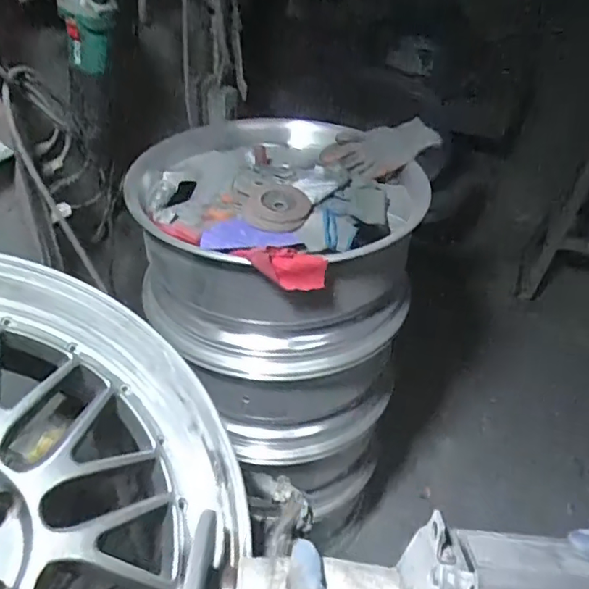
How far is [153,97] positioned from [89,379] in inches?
27.65

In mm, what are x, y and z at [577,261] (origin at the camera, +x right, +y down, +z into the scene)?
(863, -99, 1733)

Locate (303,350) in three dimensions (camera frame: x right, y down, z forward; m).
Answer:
(0.014, 0.088, 0.890)

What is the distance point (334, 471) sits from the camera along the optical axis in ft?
3.903

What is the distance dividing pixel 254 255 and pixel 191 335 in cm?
22.3

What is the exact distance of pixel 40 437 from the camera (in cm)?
68.4

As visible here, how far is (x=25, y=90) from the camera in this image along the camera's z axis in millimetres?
810

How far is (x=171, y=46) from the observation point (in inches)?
42.90

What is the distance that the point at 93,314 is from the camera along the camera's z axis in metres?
0.574

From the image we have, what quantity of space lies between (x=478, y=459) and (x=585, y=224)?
0.778 meters

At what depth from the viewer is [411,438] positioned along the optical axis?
4.872 ft

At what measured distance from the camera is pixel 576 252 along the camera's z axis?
171.2cm

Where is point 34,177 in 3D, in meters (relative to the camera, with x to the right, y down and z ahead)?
(-0.381, -0.172, 0.839)

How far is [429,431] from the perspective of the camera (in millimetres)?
1489

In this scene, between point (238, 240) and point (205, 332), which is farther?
point (205, 332)

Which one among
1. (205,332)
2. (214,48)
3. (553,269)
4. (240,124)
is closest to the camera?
(205,332)

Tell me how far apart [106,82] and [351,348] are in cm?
58.8

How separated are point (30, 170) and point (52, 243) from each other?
0.117 meters

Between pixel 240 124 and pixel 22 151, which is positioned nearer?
pixel 22 151

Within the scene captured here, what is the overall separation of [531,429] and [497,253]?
0.575m

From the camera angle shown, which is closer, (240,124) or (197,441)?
(197,441)

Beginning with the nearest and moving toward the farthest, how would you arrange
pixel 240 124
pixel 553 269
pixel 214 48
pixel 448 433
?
pixel 240 124
pixel 214 48
pixel 448 433
pixel 553 269

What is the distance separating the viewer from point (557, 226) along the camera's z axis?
1713 millimetres
